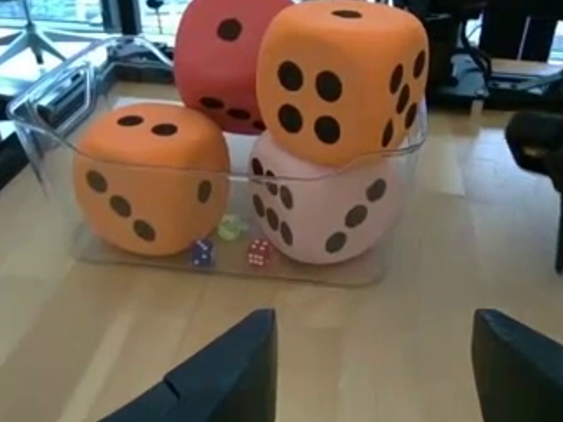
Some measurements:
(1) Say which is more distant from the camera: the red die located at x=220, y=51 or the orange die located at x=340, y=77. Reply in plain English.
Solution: the red die
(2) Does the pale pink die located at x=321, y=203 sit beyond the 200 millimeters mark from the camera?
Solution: yes
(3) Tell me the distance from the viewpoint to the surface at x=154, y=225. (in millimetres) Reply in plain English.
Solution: That's 371 millimeters.
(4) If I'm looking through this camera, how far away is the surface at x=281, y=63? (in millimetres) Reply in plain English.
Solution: Maybe 326 millimeters.
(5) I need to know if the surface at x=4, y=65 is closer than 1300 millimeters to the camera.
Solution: no
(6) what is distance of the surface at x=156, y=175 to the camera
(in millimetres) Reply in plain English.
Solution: Somewhere near 353 millimeters.
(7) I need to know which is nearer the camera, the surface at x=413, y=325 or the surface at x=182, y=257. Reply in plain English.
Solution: The closer one is the surface at x=413, y=325.
